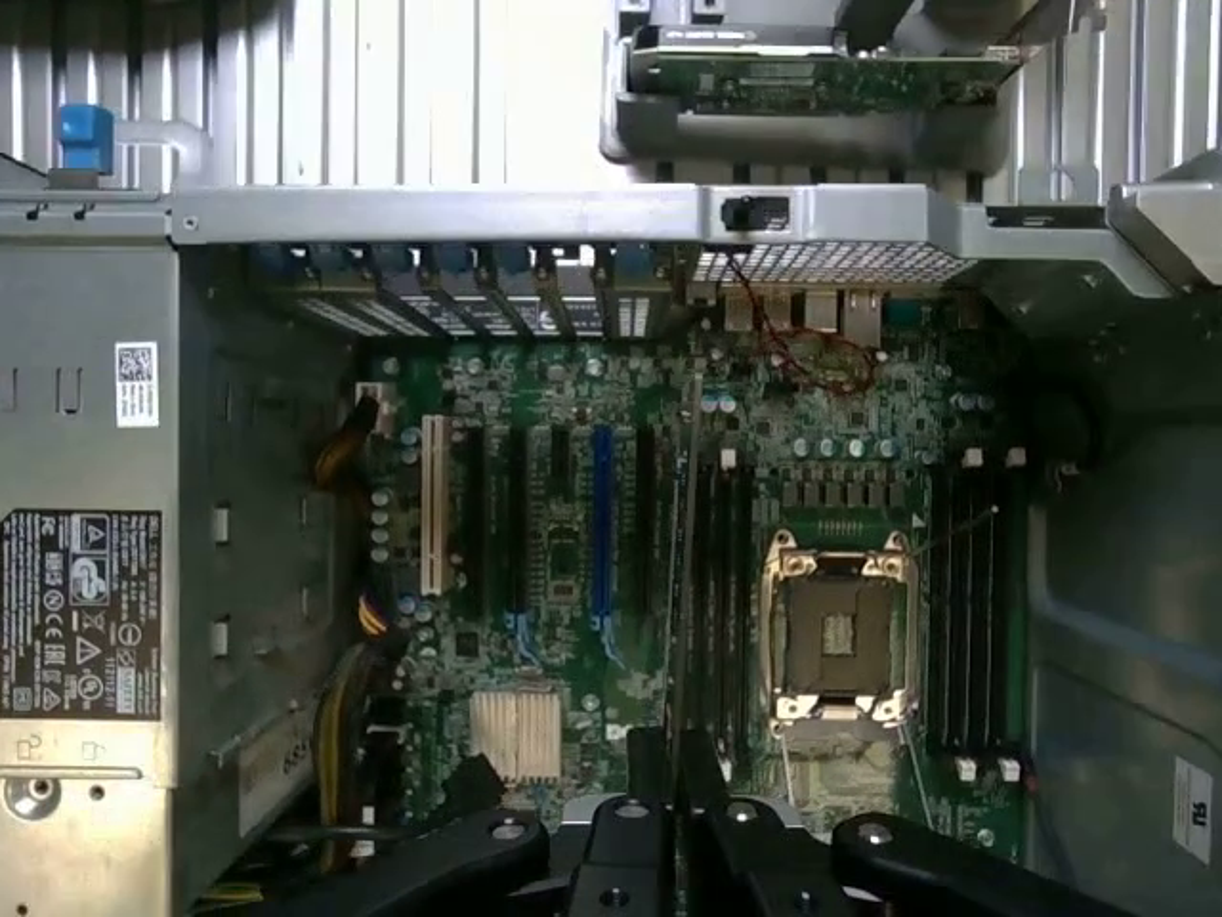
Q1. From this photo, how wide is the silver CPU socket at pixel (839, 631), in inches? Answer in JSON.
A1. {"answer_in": 3.0}

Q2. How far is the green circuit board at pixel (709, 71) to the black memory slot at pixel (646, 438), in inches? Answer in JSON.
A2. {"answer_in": 6.5}

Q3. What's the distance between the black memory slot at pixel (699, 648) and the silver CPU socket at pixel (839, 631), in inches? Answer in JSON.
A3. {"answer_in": 2.7}

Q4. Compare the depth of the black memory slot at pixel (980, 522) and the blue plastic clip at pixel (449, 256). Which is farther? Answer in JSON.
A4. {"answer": "black memory slot"}

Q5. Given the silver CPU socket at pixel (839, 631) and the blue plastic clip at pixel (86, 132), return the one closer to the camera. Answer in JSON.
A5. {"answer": "blue plastic clip"}

